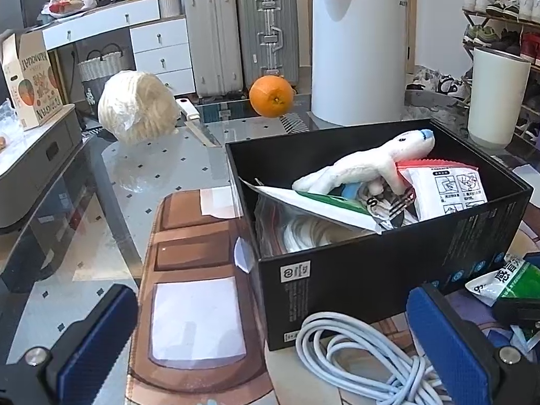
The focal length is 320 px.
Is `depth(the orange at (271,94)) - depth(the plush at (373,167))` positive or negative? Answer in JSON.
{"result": "positive"}
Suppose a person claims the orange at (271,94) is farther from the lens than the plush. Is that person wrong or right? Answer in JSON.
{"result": "right"}
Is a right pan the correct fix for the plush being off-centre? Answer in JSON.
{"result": "yes"}
